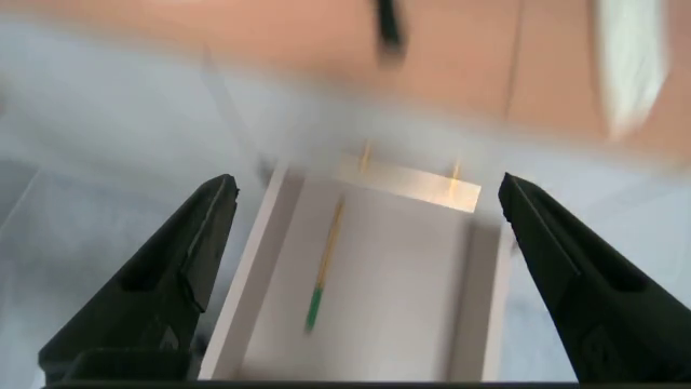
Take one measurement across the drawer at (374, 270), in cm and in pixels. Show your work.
Actual span ≈ 37.4 cm
Endpoints: (238, 269), (507, 272)
Span in the image = √((507 − 238)² + (272 − 269)²) = 269 px
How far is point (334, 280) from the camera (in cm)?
62.5
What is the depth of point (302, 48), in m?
0.263
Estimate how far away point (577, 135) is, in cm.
23.5
